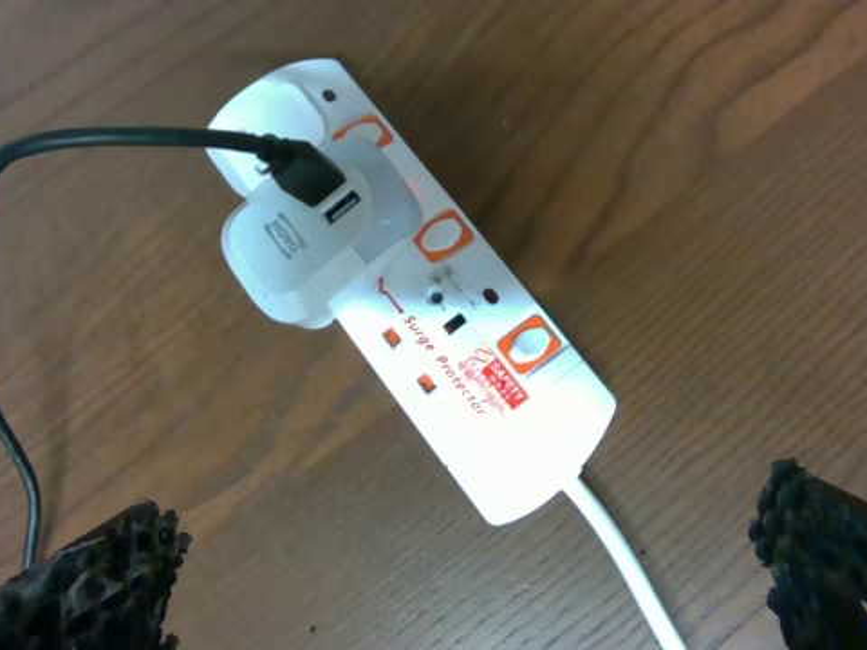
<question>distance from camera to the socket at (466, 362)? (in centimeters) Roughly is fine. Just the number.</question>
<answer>22</answer>
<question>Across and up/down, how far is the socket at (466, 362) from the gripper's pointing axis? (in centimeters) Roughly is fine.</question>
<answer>1 right / 3 down</answer>
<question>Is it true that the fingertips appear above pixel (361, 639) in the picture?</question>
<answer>yes</answer>
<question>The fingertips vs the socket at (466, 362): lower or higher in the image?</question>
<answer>lower</answer>
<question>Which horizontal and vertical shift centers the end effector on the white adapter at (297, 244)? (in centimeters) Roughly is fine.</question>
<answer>5 left / 1 up</answer>
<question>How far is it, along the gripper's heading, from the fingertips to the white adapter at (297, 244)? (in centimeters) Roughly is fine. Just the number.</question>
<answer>12</answer>
